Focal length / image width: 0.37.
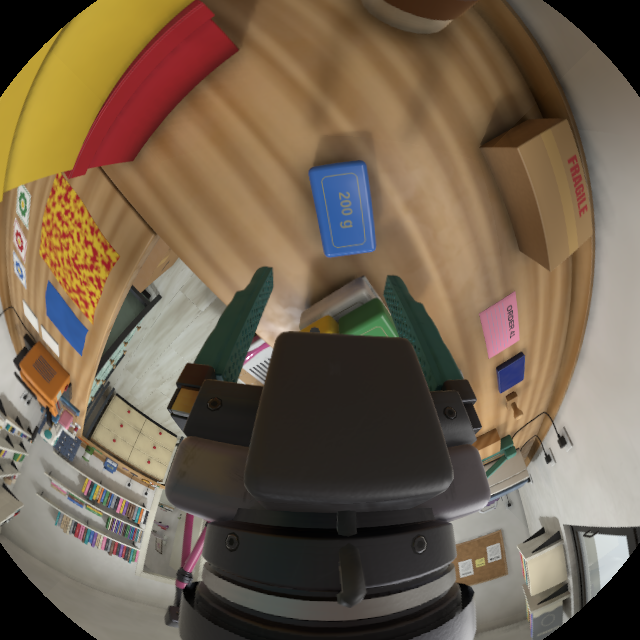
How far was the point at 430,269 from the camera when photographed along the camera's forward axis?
27.3 cm

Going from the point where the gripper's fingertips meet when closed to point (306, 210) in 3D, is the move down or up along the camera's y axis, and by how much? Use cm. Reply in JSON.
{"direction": "up", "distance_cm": 9.1}

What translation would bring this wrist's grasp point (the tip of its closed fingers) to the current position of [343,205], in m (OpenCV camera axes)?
(0.015, -0.079, 0.035)

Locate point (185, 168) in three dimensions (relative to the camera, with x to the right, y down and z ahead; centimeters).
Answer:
(-15.7, -17.6, 20.2)

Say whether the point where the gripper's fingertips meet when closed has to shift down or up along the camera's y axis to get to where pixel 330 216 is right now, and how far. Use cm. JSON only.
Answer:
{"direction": "up", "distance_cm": 7.0}

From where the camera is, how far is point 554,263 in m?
0.178

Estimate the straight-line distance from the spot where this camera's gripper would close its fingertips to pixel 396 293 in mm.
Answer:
50

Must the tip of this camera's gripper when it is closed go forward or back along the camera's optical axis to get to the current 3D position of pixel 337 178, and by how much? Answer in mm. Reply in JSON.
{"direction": "forward", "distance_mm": 20}

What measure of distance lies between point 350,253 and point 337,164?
0.090m

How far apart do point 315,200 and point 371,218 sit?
2.21 inches

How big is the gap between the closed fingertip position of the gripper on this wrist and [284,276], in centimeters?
13.3

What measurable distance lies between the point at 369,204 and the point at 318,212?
4.9cm

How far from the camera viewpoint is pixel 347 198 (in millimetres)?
197

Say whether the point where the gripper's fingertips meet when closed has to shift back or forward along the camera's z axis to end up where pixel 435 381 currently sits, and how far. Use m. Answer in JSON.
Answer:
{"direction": "back", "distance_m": 0.084}

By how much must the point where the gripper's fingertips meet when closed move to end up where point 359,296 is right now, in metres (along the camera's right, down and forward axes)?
(0.036, 0.003, 0.086)

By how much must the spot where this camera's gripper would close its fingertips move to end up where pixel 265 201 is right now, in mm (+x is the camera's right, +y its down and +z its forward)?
(-67, -102, 66)

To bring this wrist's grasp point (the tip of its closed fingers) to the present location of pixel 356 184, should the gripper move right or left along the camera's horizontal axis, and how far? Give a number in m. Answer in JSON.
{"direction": "right", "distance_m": 0.026}

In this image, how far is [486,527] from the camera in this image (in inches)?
53.17

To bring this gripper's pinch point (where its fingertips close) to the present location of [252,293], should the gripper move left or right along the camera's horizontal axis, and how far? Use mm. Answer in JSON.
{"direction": "left", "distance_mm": 45}

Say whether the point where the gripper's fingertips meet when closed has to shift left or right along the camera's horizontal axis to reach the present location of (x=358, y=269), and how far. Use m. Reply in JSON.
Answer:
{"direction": "right", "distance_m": 0.040}
